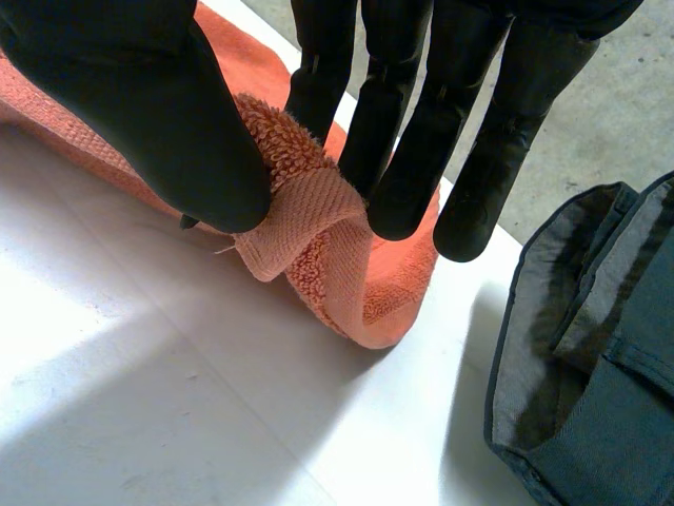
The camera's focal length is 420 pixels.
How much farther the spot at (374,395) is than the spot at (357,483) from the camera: 42 millimetres.
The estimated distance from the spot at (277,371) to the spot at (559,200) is 537 millimetres.
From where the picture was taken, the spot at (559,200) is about 584 millimetres away.
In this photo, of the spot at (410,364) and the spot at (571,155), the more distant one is the spot at (571,155).
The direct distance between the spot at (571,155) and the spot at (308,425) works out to 547 millimetres.
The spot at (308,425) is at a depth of 181 millimetres.
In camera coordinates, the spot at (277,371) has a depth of 192 millimetres.
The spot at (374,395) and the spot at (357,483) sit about 49 millimetres from each other.
